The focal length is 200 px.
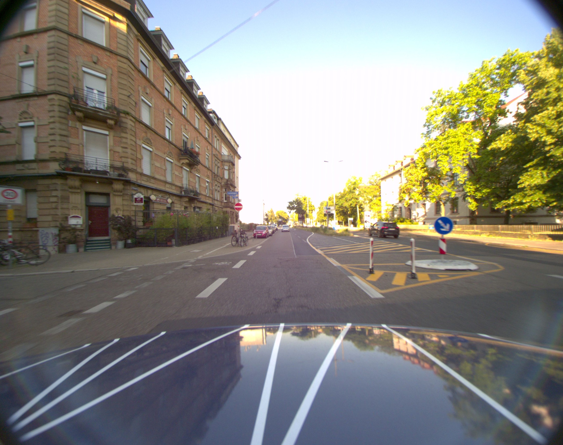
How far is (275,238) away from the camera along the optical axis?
78.4 ft

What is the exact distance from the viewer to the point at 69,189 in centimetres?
1101

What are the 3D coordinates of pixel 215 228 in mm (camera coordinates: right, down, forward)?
(-6763, 336, 19857)

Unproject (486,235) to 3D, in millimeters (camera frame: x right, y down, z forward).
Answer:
(19866, 1045, 19274)

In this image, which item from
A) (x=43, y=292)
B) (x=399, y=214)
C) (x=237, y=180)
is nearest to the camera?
(x=43, y=292)

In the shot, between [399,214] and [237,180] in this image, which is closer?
[237,180]

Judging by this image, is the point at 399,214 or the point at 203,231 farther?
the point at 399,214

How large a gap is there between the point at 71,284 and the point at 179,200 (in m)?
14.2

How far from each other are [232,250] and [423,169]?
1123 inches

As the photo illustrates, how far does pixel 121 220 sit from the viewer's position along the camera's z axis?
1259 cm

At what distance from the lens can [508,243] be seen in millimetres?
15564

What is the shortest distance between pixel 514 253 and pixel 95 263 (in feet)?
73.2

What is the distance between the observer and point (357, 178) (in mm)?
78635

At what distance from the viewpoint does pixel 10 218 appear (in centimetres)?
1141

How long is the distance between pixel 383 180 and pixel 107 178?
57.6 metres

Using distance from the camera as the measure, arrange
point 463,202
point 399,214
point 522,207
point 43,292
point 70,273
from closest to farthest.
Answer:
1. point 43,292
2. point 70,273
3. point 522,207
4. point 463,202
5. point 399,214

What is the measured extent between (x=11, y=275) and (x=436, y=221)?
1805 inches

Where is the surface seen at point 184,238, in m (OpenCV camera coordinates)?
(-6.98, 1.01, 14.04)

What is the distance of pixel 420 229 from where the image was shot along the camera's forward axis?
3023 centimetres

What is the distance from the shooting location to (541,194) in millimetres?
15083

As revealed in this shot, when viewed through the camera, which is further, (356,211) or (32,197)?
(356,211)

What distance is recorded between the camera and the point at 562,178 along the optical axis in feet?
45.6

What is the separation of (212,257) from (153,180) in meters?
9.66
